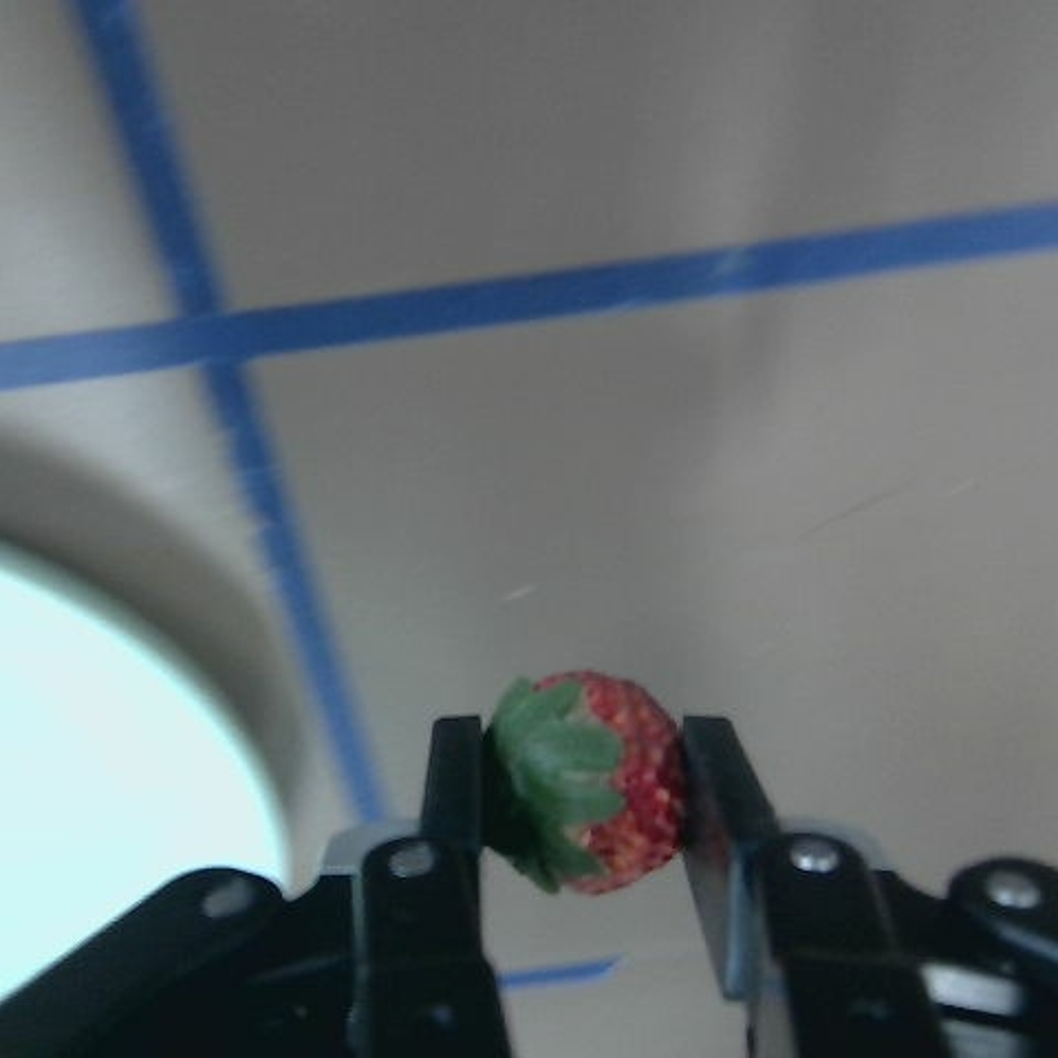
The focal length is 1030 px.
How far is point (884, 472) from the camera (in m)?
0.224
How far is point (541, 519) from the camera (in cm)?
22.4
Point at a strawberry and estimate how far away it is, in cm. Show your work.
Location: (585, 770)
Edges: (585, 673), (585, 891)
Size in pixels = 891 - 673 = 218 px
Actual size ≈ 3.0 cm
Depth = focal length · actual size / size in pixels = 1030 · 3.0 / 218 = 14.2 cm
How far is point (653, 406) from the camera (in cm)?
21.0
